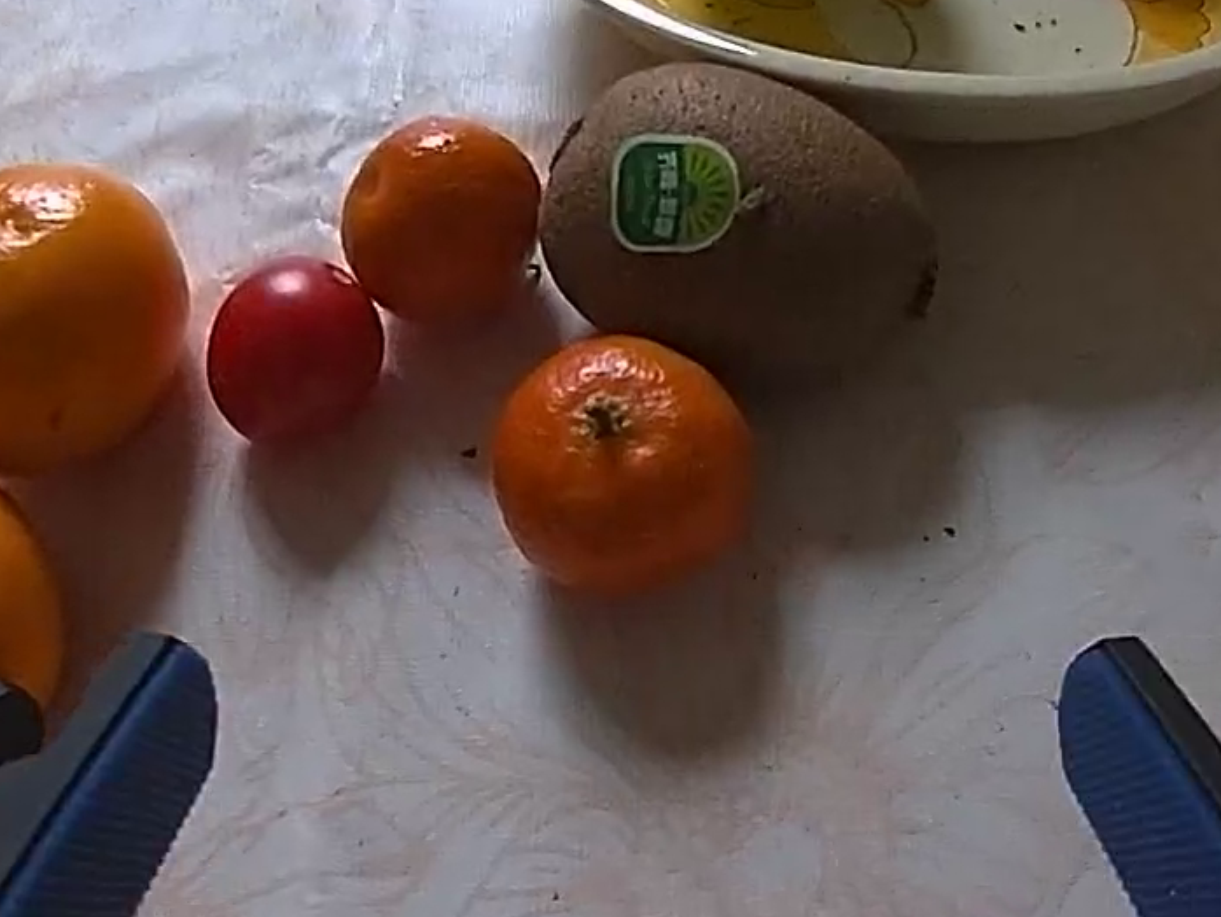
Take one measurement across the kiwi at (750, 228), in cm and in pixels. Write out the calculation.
True span: about 6.4 cm
Edges: (556, 155), (931, 296)
Apparent span = sqrt((931 - 556)^2 + (296 - 155)^2) = 401 px
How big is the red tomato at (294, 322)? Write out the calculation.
True span: about 3.1 cm
Edges: (294, 258), (294, 440)
Apparent span = 440 - 258 = 182 px
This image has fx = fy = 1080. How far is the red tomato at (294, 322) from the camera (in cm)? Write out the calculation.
Distance = focal length * true span / apparent span = 1080 * 3.1 / 182 = 18.4 cm
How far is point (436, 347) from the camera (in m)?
0.197
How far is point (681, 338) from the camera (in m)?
0.164
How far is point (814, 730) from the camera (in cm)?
14.9
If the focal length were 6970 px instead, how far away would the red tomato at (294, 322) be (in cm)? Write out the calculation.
Distance = focal length * true span / apparent span = 6970 * 3.1 / 182 = 118.7 cm
